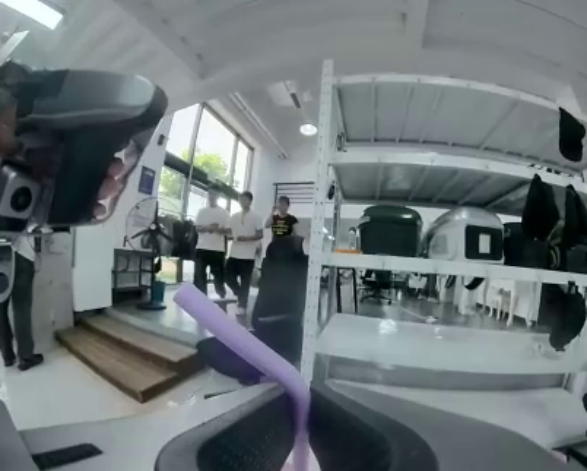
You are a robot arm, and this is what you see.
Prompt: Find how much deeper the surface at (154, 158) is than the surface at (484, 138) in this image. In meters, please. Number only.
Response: 2.26

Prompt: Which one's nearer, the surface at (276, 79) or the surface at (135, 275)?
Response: surface at (276, 79)

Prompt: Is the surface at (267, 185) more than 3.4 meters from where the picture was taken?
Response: Yes.

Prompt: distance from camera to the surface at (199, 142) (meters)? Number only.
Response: 4.60

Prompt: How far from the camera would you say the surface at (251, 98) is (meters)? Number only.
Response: 4.86

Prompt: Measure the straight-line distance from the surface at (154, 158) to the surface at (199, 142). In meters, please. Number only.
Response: 1.48

